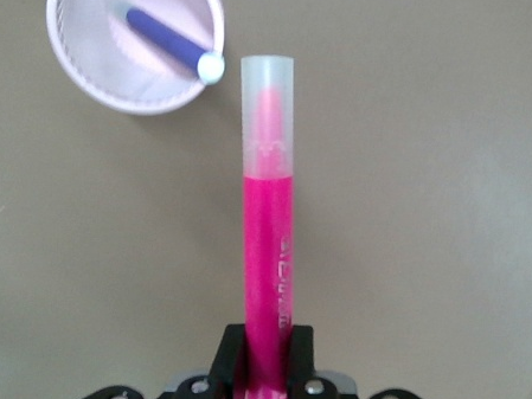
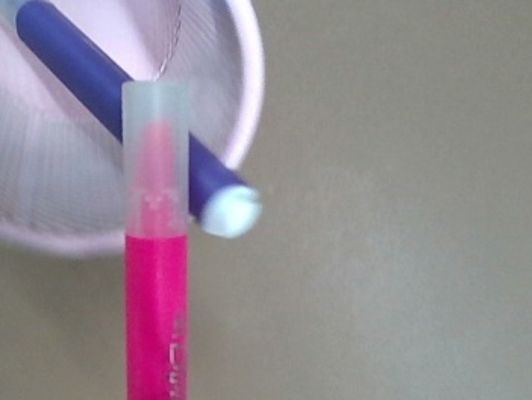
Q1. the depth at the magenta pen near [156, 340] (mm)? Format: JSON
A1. {"result_mm": 132}

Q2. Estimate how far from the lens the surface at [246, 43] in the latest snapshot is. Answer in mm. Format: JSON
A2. {"result_mm": 145}

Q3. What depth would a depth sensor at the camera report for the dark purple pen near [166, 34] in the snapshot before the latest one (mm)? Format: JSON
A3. {"result_mm": 271}

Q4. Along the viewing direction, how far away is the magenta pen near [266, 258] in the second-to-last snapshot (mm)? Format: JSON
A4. {"result_mm": 136}

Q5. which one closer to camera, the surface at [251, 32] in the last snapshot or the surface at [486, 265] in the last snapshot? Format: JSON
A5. {"result": "surface at [251, 32] in the last snapshot"}

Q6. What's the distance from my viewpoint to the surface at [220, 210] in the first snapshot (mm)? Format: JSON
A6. {"result_mm": 398}

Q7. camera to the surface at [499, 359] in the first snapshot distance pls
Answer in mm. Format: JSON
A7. {"result_mm": 490}

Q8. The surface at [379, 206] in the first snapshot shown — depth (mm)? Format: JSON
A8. {"result_mm": 404}

